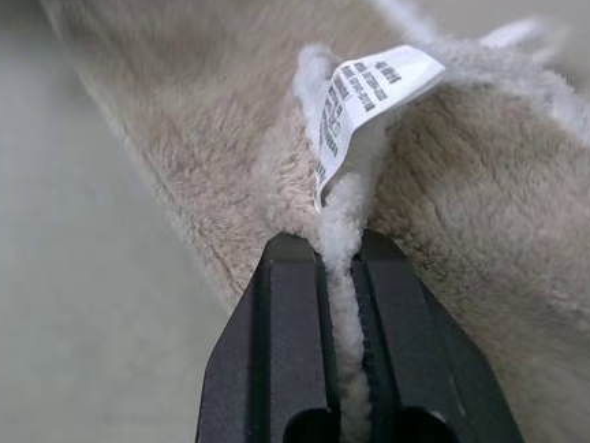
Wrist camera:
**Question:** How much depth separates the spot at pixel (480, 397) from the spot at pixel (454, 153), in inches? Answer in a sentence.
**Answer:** The spot at pixel (454, 153) is farther from the camera than the spot at pixel (480, 397) by 1.2 in.

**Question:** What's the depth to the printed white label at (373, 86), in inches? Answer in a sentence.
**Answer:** Judging by eye, the printed white label at (373, 86) is 3.3 in from the camera.

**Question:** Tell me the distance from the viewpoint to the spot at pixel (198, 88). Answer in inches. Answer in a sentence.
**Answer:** From the lens, the spot at pixel (198, 88) is about 5.5 in away.

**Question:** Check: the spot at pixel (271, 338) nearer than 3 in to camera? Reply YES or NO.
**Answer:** YES

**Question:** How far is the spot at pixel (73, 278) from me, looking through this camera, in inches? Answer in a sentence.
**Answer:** Seen from the camera, the spot at pixel (73, 278) lies at a depth of 6.4 in.

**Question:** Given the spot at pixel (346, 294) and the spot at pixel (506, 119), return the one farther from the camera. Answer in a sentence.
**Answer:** Ranking the spot at pixel (346, 294) and the spot at pixel (506, 119) by depth, the farther comes out as the spot at pixel (506, 119).

